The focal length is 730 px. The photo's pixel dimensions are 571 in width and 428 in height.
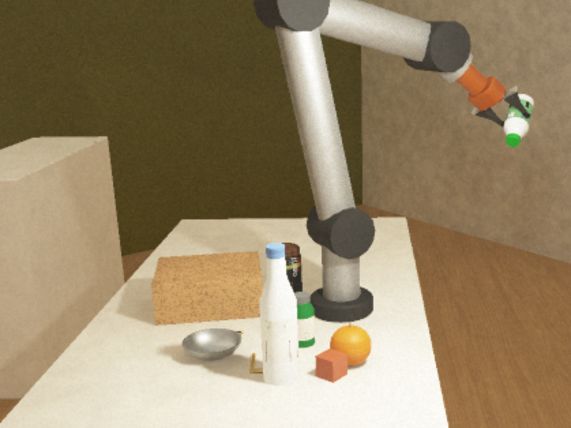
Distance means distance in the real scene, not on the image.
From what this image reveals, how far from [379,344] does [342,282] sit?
0.526 feet

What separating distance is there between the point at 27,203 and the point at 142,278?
967mm

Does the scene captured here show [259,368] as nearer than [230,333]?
Yes

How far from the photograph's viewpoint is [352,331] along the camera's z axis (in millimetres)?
1228

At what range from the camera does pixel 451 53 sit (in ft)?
4.700

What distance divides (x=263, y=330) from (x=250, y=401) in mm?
113

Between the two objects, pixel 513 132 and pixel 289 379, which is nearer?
pixel 289 379

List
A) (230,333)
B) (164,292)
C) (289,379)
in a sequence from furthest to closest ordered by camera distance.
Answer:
(164,292) > (230,333) > (289,379)

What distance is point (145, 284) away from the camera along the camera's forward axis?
1.695 m

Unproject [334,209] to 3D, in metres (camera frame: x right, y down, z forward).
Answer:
(0.093, -0.009, 1.389)

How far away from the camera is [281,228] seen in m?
2.099

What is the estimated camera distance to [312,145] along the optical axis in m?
1.351

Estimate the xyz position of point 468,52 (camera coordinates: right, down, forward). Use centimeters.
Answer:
(36.3, -32.2, 144.7)

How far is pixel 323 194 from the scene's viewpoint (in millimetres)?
1383

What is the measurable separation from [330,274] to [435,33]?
1.669 ft

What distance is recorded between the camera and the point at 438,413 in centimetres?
107.8

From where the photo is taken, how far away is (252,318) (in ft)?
4.829
